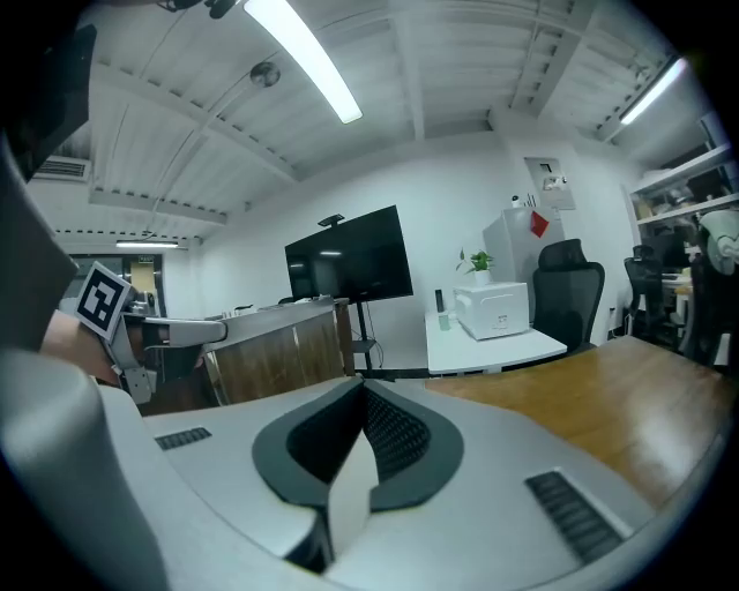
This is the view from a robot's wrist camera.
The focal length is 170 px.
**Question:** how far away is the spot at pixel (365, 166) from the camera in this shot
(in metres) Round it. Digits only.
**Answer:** 1.8

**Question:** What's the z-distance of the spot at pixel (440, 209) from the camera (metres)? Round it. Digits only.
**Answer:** 1.6

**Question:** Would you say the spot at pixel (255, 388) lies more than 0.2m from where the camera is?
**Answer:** yes

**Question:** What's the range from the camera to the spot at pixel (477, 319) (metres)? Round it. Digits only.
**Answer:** 0.8

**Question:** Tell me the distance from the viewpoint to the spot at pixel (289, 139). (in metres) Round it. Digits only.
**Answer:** 1.5

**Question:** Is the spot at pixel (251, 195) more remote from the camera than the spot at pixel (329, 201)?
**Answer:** yes

